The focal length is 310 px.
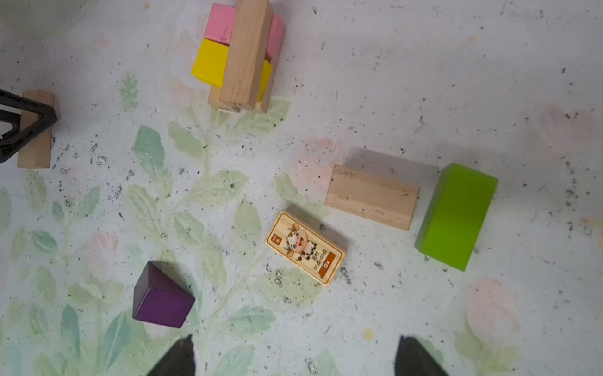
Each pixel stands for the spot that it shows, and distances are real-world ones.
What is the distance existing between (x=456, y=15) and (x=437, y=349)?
9.26 inches

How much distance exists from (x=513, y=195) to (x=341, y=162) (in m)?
0.124

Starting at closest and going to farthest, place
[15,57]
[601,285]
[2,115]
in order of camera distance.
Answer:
[601,285]
[2,115]
[15,57]

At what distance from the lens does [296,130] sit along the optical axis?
0.262m

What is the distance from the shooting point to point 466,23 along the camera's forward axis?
23.6 cm

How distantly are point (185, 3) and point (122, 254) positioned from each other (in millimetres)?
233

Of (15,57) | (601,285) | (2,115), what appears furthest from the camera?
(15,57)

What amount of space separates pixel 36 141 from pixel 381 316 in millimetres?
362

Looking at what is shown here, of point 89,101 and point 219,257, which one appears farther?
point 89,101

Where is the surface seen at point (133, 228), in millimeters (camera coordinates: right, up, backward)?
(-159, -36, -292)

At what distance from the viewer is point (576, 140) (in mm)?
218

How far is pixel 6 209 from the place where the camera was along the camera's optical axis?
32.9 centimetres

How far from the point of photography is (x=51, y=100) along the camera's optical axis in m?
0.322

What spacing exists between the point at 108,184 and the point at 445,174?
30.2 cm

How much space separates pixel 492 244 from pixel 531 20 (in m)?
0.155

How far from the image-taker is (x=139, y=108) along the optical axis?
0.298 meters

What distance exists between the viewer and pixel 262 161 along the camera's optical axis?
0.877 feet

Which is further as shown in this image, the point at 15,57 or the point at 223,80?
the point at 15,57

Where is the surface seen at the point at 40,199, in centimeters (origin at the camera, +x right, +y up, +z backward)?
(-27.2, -1.1, -31.9)

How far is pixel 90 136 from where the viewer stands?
0.309m

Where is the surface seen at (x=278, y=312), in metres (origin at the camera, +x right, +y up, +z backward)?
(-0.019, -0.095, -0.258)

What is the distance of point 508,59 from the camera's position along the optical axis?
229 mm

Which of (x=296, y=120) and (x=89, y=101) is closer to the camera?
(x=296, y=120)
